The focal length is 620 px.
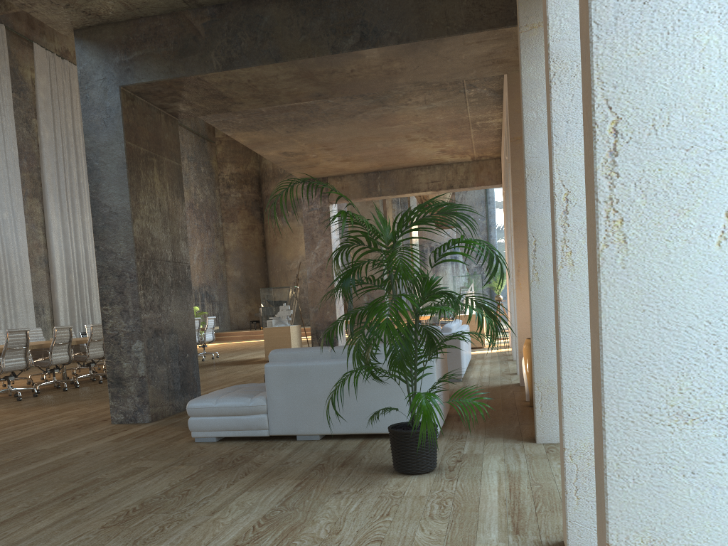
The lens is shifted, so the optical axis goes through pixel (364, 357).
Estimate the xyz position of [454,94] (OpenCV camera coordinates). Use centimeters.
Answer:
(125, -362, 862)

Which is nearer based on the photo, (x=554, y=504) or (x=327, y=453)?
(x=554, y=504)

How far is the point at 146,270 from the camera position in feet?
20.6

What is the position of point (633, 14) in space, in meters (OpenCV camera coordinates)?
(0.58, -0.74, 1.35)

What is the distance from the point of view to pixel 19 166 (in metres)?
16.3

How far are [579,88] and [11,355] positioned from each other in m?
8.89

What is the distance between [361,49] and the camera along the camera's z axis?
5.48m

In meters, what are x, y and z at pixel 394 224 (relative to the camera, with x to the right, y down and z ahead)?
(0.18, -0.77, 3.63)

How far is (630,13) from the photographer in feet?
4.44

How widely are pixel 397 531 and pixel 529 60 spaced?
10.4 ft

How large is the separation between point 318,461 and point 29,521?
1721 mm

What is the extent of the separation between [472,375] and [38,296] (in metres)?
13.3

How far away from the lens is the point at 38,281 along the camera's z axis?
16838 millimetres

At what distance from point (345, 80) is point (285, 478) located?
13.8 ft

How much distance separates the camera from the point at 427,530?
110 inches

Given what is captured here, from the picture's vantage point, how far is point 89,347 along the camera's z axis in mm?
10659

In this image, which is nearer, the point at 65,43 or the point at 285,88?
the point at 285,88

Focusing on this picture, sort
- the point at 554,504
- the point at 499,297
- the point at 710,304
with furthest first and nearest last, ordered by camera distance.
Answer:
the point at 499,297 → the point at 554,504 → the point at 710,304

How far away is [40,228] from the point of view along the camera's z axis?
16975 millimetres

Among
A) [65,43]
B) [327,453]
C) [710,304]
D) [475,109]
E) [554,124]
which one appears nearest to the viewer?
[710,304]

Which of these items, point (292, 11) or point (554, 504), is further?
point (292, 11)

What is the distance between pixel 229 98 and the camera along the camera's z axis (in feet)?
21.3

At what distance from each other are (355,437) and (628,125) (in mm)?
3767
